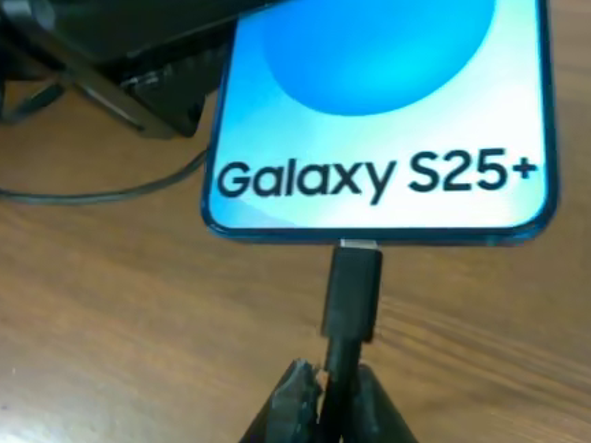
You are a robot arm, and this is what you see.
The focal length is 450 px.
<question>From where this photo was taken, how far away is the point at (86,60)?
(A) 0.131 m (B) 0.061 m (C) 0.280 m (D) 0.598 m</question>
<answer>A</answer>
<question>From where this photo was taken, how far away is the point at (200,73)?
(A) 0.074 m (B) 0.145 m (C) 0.286 m</question>
<answer>B</answer>
<question>From where this photo was taken, how far away is the point at (17,238)?
(A) 0.492 m (B) 0.813 m (C) 0.297 m</question>
<answer>A</answer>
<question>From where this photo was taken, how far away is the point at (3,347)?
(A) 0.169 m (B) 0.270 m (C) 0.432 m (D) 0.692 m</question>
<answer>C</answer>
<question>From where this photo was taken, how far away is the point at (448,71)?
(A) 0.030 m (B) 0.093 m (C) 0.017 m (D) 0.053 m</question>
<answer>B</answer>
<question>From where this photo was taken, how far away is the point at (185,4)?
(A) 0.116 m (B) 0.202 m (C) 0.067 m</question>
<answer>A</answer>
<question>Could you estimate how far the point at (450,194) is from the camera?
(A) 0.086 m (B) 0.052 m</question>
<answer>A</answer>
